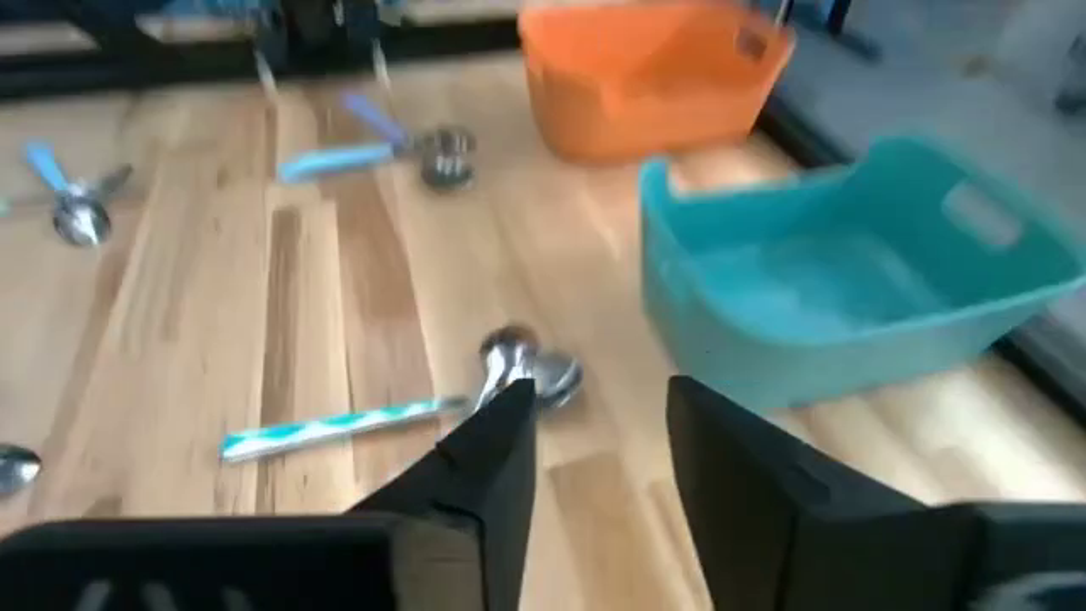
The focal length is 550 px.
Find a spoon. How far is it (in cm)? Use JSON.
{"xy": [21, 464], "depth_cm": 25.5}
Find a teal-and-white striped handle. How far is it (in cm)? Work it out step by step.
Pixel: (274, 440)
Opposite edges: (221, 450), (469, 400)
Apparent size = sqrt((469 - 221)^2 + (450 - 400)^2) = 253 px
Physical size ≈ 12.0 cm
Depth = focal length * physical size / apparent size = 550 * 12.0 / 253 = 26.1 cm
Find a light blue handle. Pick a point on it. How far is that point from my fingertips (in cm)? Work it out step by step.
Where the fingertips would meet: pixel (606, 401), depth ≈ 10.9 cm
Light blue handle: pixel (336, 160), depth ≈ 43.2 cm
Forward = object depth - fingertip depth = 43.2 - 10.9 = 32.3 cm
Right of the fingertips ≈ -18.1 cm
Down from the fingertips ≈ -13.4 cm
Total distance = sqrt(forward^2 + right^2 + down^2) = sqrt(32.3^2 + (-18.1)^2 + (-13.4)^2) = 39.4 cm
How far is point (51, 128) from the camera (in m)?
0.47
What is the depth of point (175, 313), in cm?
32.8
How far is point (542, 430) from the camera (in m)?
0.28
